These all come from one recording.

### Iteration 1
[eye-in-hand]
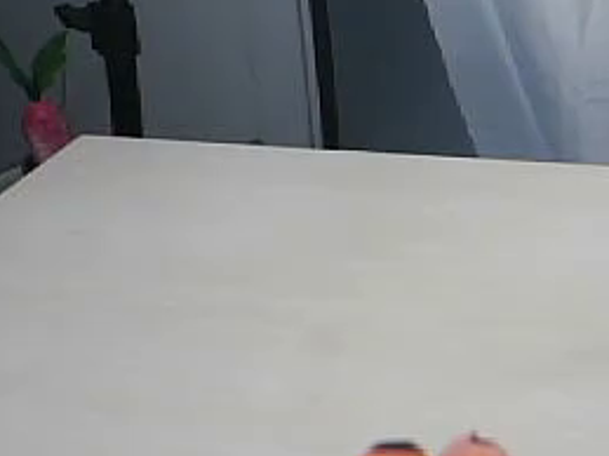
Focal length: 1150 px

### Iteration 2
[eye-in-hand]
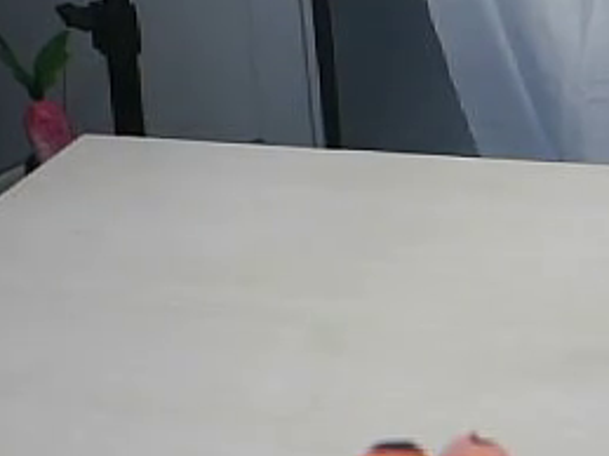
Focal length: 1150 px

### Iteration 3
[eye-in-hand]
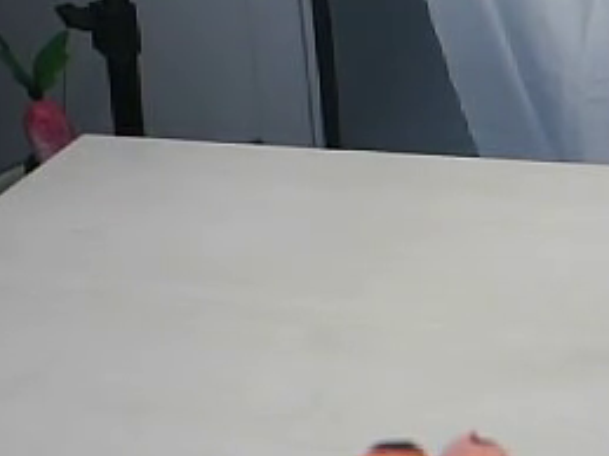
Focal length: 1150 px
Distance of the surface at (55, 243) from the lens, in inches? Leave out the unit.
25.2
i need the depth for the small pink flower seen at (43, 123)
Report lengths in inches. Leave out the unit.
38.1
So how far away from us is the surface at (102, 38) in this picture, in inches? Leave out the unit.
31.1
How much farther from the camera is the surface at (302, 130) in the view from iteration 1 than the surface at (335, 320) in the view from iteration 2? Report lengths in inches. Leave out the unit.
22.2
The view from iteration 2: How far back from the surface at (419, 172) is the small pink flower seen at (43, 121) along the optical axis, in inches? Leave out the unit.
11.0
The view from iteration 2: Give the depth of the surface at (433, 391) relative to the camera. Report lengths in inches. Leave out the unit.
19.2
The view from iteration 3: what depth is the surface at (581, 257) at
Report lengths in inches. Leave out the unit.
22.8
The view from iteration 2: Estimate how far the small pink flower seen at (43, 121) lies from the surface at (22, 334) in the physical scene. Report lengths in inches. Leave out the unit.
17.5
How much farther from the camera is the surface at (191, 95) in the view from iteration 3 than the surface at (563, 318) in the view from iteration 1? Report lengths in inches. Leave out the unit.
24.3
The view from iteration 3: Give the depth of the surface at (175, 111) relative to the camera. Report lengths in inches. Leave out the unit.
45.8
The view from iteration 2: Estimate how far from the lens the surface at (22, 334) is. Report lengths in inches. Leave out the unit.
21.9
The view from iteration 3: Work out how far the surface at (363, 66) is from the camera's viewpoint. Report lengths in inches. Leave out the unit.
42.0
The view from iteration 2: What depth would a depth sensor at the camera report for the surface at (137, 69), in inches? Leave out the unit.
31.7
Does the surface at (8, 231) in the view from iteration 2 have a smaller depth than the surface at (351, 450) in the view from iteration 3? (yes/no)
no
